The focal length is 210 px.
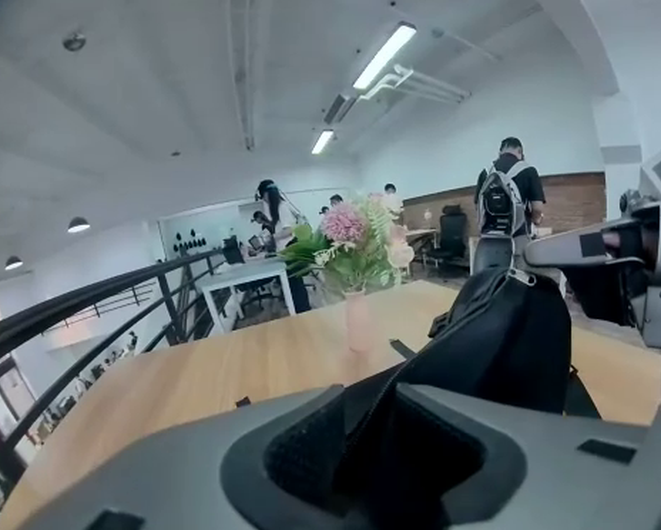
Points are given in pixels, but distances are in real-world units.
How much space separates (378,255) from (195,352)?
575mm

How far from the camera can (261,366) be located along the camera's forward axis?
439 mm

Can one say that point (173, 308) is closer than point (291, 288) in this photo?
Yes

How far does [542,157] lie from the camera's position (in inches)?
66.08

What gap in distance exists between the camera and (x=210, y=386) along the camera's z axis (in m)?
0.388

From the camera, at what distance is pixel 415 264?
13.129 feet

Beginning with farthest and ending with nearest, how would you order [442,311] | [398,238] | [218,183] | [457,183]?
[218,183], [457,183], [442,311], [398,238]

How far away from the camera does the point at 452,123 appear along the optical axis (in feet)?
9.067

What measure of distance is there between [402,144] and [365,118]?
0.920m

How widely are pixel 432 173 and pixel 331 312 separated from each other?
3769mm

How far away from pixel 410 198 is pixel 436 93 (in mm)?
2106

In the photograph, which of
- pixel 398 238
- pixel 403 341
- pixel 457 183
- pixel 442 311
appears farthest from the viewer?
pixel 457 183

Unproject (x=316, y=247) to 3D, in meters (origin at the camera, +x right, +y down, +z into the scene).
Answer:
(-0.023, -0.030, 0.360)

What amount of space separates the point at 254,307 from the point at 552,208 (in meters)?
4.343

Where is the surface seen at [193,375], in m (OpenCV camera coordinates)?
(-0.331, 0.248, 0.439)

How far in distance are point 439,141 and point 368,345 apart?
12.890ft

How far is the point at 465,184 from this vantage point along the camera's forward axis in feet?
9.449

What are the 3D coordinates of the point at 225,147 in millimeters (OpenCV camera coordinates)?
(-2699, -2949, 5010)

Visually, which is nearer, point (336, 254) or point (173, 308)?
point (336, 254)

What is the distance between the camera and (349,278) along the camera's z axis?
36.6 cm

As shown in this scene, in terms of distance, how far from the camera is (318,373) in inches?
14.99

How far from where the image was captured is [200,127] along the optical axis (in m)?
3.886

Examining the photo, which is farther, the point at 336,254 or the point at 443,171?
the point at 443,171
